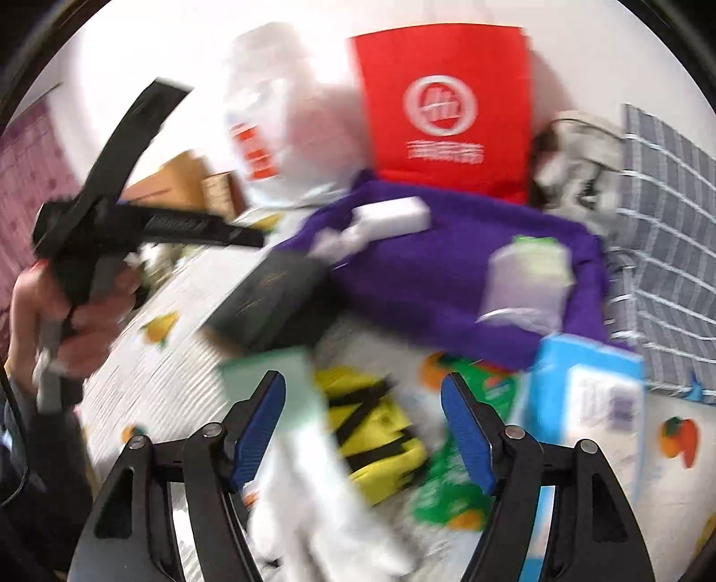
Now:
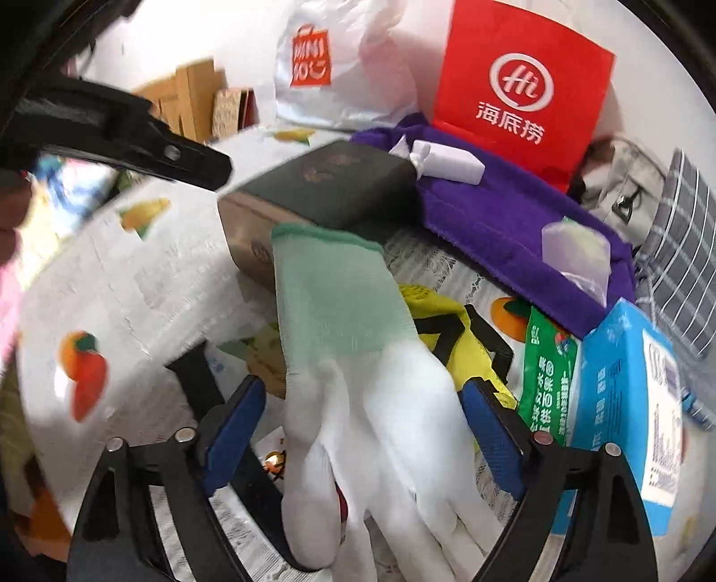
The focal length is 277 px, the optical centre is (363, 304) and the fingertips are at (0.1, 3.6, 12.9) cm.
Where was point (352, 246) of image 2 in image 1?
[272, 361]
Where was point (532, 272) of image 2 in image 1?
[452, 329]
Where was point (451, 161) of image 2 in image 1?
[390, 220]
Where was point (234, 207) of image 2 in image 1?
[205, 339]
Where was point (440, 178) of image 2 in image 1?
[385, 239]
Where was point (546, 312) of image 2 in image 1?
[480, 358]
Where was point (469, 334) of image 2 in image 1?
[384, 402]
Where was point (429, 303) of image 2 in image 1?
[344, 382]
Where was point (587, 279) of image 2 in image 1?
[531, 308]
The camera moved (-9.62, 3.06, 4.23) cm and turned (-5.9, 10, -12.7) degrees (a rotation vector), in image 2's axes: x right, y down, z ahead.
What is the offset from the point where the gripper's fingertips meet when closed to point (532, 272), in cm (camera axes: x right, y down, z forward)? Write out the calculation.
In image 1: (452, 329)
Lens distortion: too large to triangulate
Depth by eye: about 17.7 cm
Right of the camera: about 12.6 cm
Down from the camera: about -2.3 cm
From the fingertips = (right, down, depth) - fingertips = (12.6, -2.3, 17.7) - (0.1, 3.6, 12.9) = (12.5, -5.9, 4.8) cm
Between the fingers? no
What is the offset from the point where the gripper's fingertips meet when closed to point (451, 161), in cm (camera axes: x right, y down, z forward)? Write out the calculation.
In image 1: (390, 220)
Lens distortion: too large to triangulate
Depth by eye: about 27.2 cm
Right of the camera: about 9.9 cm
Down from the camera: about -16.1 cm
From the fingertips = (right, down, depth) - fingertips = (9.9, -16.1, 27.2) - (0.1, 3.6, 12.9) = (9.8, -19.7, 14.3) cm
Between the fingers? no
